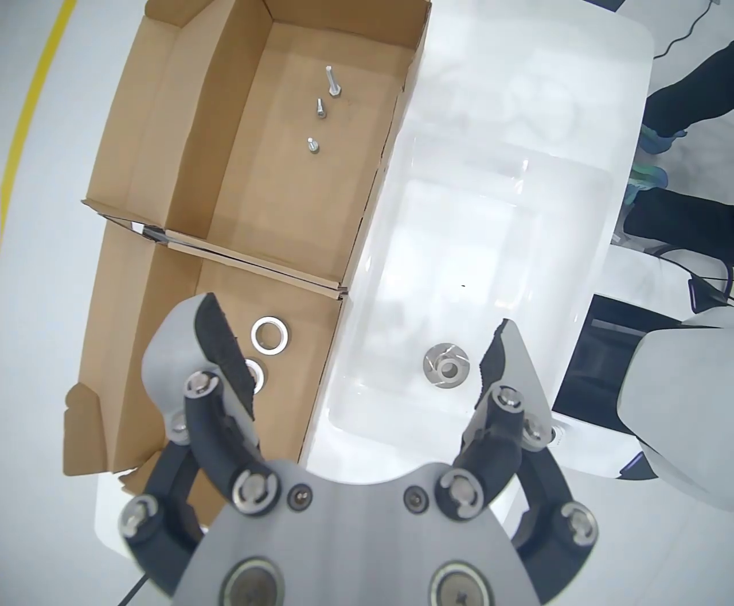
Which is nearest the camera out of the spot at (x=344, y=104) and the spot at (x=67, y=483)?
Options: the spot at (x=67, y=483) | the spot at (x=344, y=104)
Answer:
the spot at (x=344, y=104)
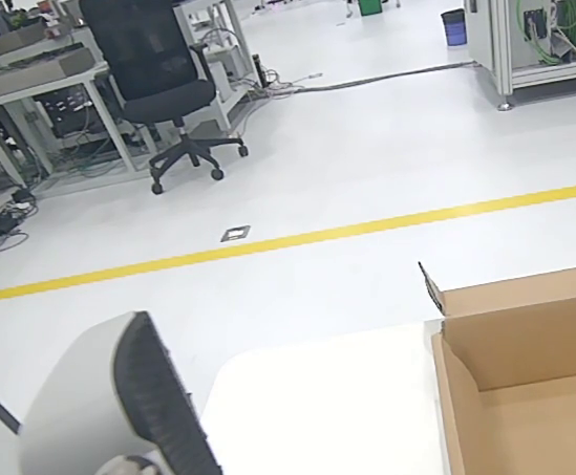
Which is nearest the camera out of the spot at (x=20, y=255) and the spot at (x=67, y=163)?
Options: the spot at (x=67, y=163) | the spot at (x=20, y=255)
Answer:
the spot at (x=20, y=255)
